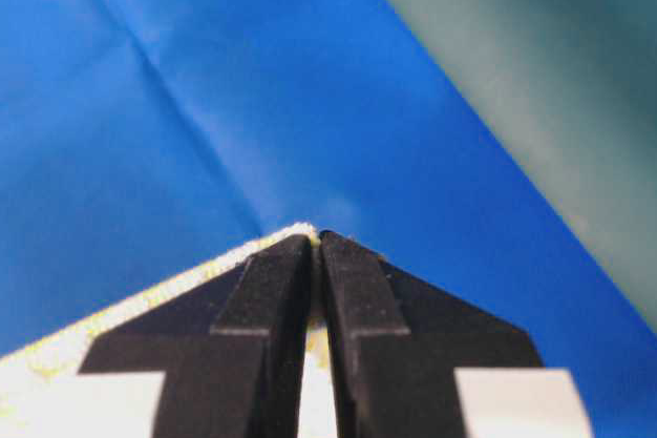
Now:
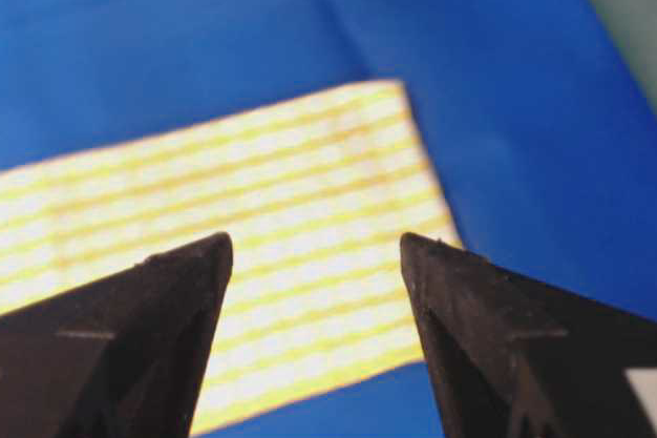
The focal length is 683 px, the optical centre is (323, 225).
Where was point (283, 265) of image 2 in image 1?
hidden
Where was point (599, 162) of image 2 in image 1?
[429, 205]
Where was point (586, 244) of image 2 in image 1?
hidden
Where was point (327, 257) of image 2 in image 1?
hidden
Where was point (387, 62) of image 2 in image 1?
[208, 152]
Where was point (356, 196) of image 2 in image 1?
hidden
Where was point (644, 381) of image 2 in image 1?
on the gripper
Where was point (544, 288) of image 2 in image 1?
on the gripper
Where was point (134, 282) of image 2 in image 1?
on the gripper
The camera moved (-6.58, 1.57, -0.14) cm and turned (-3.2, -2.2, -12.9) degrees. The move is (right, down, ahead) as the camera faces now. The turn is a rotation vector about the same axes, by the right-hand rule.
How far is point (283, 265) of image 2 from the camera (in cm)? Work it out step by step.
Same point in image 1: hidden, so can't triangulate
Depth ≈ 30.3 cm
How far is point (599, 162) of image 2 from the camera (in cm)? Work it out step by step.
Same point in image 1: (429, 205)
Lens distortion: small
With the camera's turn undone = (429, 205) rotated by (3.2, 2.2, 12.9) degrees = (462, 194)
Shift in x = 462 - 599 = -137 px
Pixels from centre = 462 - 323 = 139 px
Depth = (focal length · move right - pixels from centre · move ahead) / shift = (683 · (-6.58) - 139 · (-0.14)) / (-137) = (-4494.14 - (-19.46)) / (-137) = -4474.68 / (-137) = 32.7 cm
